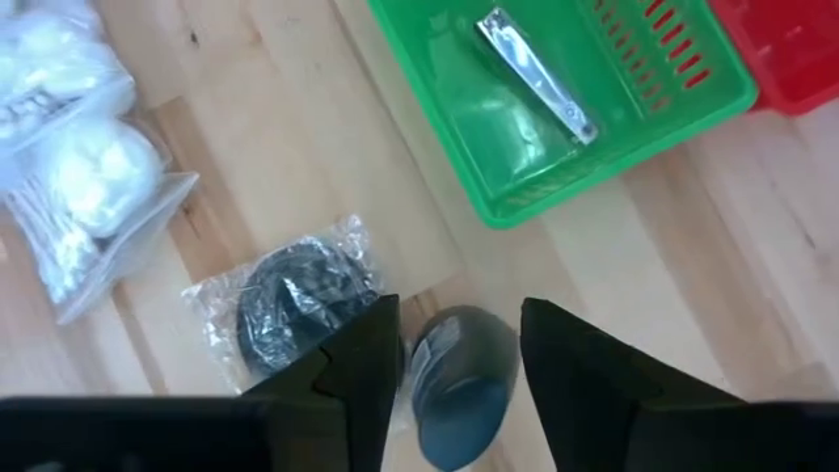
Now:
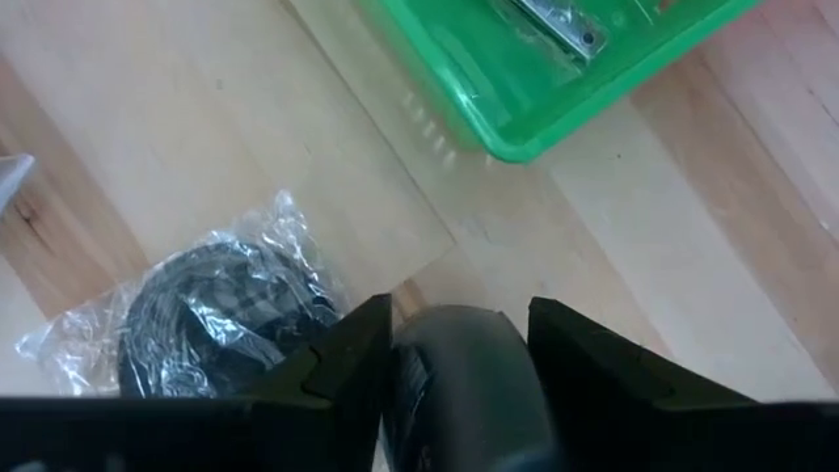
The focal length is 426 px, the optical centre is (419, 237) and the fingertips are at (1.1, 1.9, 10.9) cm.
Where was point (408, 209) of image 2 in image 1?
[436, 238]
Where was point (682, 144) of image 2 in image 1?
[656, 216]
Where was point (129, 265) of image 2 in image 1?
[247, 251]
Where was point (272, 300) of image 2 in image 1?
[339, 288]
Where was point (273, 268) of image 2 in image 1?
[342, 266]
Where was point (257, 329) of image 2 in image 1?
[328, 306]
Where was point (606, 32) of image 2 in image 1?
[603, 125]
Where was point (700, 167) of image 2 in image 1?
[668, 234]
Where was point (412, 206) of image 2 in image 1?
[440, 236]
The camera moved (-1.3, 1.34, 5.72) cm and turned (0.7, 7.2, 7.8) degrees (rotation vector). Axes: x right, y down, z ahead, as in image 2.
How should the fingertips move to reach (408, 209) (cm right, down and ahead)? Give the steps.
Match in image 1: (436, 238)
Lens distortion: small
With the camera's turn undone = (436, 238) rotated by (-0.7, -7.2, -7.8) degrees = (383, 245)
Shift in y = 245 - 209 = 36 px
Pixels from centre = 245 - 237 = 8 px
Depth = (focal length × move down - pixels from centre × move ahead) / shift = (426 × 1.34 - 8 × 5.72) / 36 = (570.84 - 45.76) / 36 = 525.08 / 36 = 14.6 cm
Right of the camera = (x - centre x) × depth / focal length = (408 - 419) × 14.6 / 426 = -0.4 cm
Down from the camera = (y - centre y) × depth / focal length = (209 - 237) × 14.6 / 426 = -1.0 cm
Offset = (right, down, depth) - fingertips = (-0.4, -1.0, 14.6) - (1.1, 1.9, 10.9) = (-1.5, -2.9, 3.7) cm
Between the fingers? no
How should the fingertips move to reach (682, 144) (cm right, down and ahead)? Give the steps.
Match in image 1: (656, 216)
Lens distortion: small
With the camera's turn undone = (656, 216) rotated by (-0.7, -7.2, -7.8) degrees = (586, 196)
Shift in x = 586 - 682 = -96 px
Pixels from centre = 586 - 419 = 167 px
Depth = (focal length × move right - pixels from centre × move ahead) / shift = (426 × (-1.3) - 167 × 5.72) / (-96) = (-553.8 - 955.24) / (-96) = -1509.04 / (-96) = 15.7 cm
Right of the camera = (x - centre x) × depth / focal length = (682 - 419) × 15.7 / 426 = 9.7 cm
Down from the camera = (y - centre y) × depth / focal length = (144 - 237) × 15.7 / 426 = -3.4 cm
Offset = (right, down, depth) - fingertips = (9.7, -3.4, 15.7) - (1.1, 1.9, 10.9) = (8.6, -5.3, 4.8) cm
Between the fingers? no
